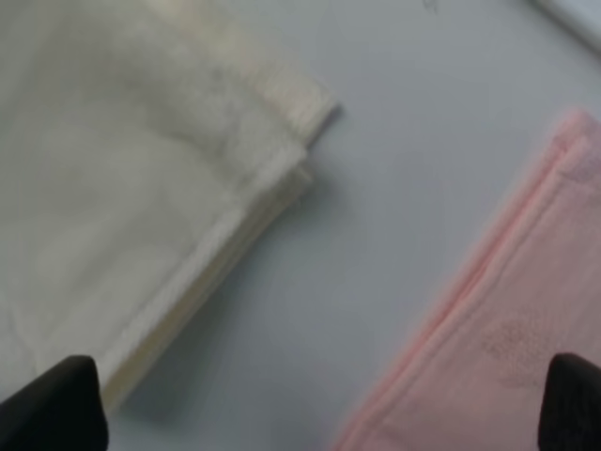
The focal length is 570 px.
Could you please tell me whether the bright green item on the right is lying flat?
It's pink, not green, and looks fairly flat.

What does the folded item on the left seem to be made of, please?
Soft woven fabric.

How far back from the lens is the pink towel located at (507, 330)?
0.205 m.

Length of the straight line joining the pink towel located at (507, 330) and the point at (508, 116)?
0.075 m.

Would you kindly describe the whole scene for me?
A folded cream cloth lies on the left and a pink cloth lies on the right, both on a plain grey surface. The dark tips of the gripper show at the two bottom corners, and part of a pale object with a dark edge is visible at the top right.

